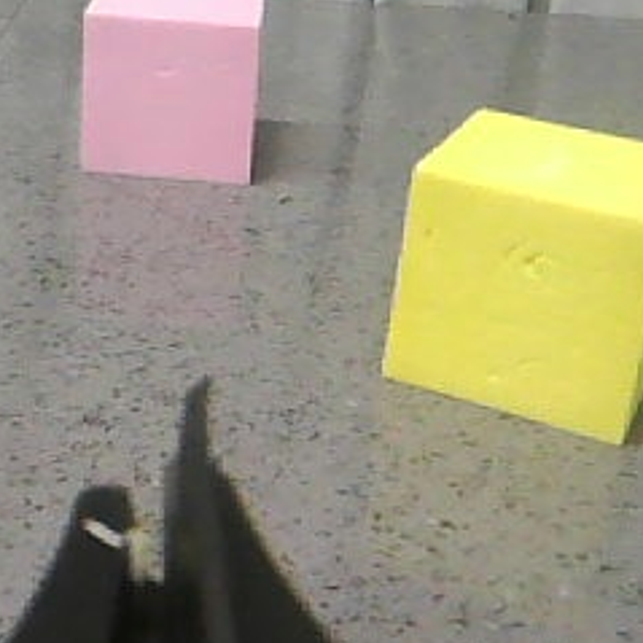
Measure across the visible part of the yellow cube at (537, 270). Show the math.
Actual size ≈ 7.8 cm
Edges: (503, 409), (573, 130)
Apparent size = √((573 - 503)² + (409 - 130)²) = 288 px
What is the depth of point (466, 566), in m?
0.279
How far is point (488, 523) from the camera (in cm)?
29.4
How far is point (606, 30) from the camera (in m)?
0.725
